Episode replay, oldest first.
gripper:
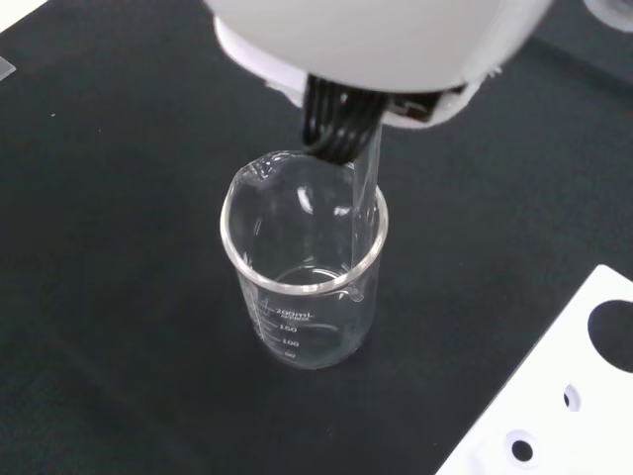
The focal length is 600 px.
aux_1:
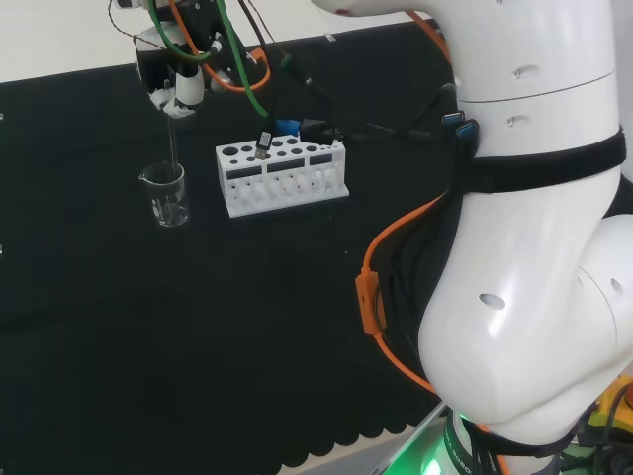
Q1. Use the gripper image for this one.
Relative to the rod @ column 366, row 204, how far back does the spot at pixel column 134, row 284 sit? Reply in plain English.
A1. Roughly 8.5 cm farther from the camera.

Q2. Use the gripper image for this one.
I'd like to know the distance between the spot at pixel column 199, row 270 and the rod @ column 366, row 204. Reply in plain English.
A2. Just about 12.9 cm.

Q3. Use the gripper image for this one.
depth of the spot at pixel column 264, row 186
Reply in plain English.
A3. Estimated at 26.8 cm.

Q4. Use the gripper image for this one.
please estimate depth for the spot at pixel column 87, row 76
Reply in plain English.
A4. Depth: 42.6 cm.

